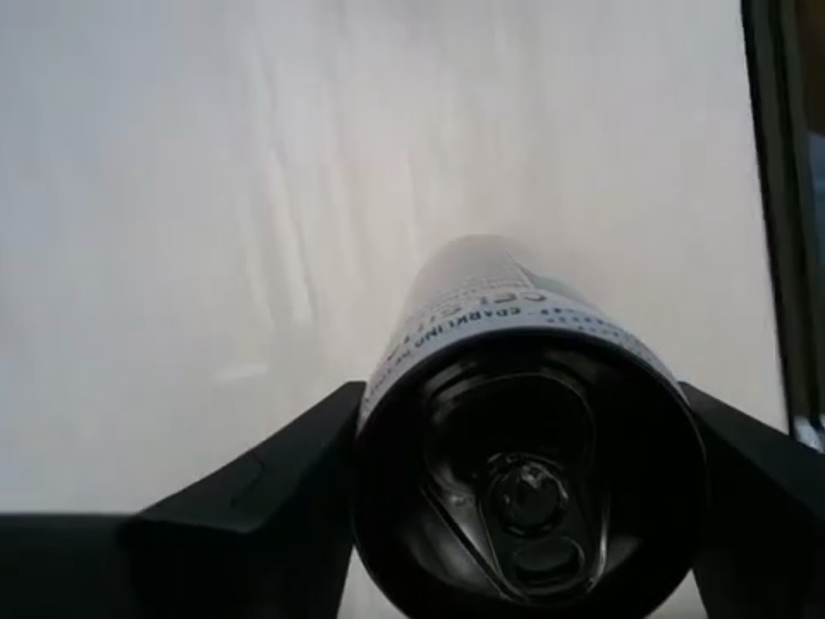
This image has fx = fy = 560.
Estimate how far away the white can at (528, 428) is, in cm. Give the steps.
Actual size ≈ 5.1 cm
Edges: (360, 428), (696, 428)
Size in the image = 696 - 360 = 336 px
Depth = focal length · actual size / size in the image = 560 · 5.1 / 336 = 8.5 cm
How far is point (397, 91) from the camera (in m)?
0.284
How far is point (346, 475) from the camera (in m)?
0.089
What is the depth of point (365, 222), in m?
0.294
